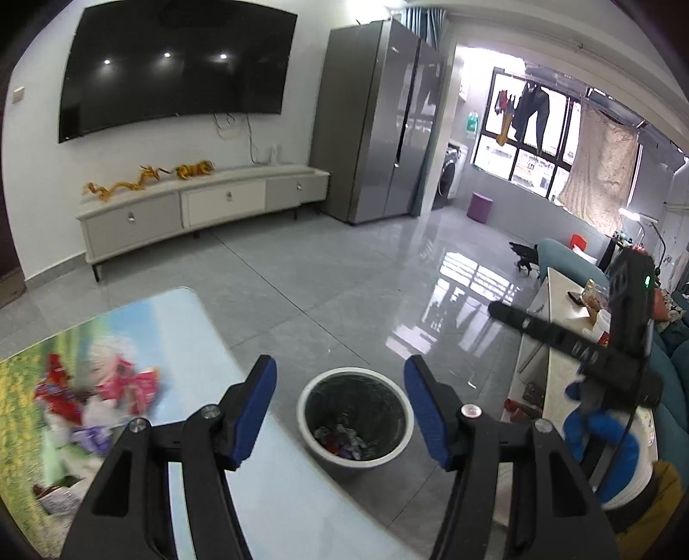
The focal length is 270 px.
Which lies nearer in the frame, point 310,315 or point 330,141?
point 310,315

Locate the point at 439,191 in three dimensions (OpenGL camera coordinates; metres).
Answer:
(1.237, 1.225, -2.978)

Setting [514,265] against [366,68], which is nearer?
[366,68]

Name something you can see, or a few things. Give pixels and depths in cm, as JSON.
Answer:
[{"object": "bin", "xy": [355, 420], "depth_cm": 65.3}]

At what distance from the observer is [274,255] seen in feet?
4.984

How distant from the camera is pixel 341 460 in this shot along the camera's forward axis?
418mm

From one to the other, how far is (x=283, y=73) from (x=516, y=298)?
7.665ft

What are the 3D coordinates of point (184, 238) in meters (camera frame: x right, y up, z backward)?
(-1.043, 0.345, -1.520)

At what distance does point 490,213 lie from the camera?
3218 millimetres

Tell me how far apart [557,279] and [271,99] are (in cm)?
208.4

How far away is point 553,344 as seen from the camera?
0.433ft

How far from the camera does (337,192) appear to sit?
2026 millimetres

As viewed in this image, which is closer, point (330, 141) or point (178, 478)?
point (178, 478)

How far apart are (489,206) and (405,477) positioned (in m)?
3.425

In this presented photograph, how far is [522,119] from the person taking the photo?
2.279 m

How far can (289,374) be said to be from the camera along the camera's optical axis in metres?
0.871

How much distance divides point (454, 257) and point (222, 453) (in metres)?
2.149

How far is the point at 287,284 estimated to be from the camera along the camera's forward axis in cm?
130.7
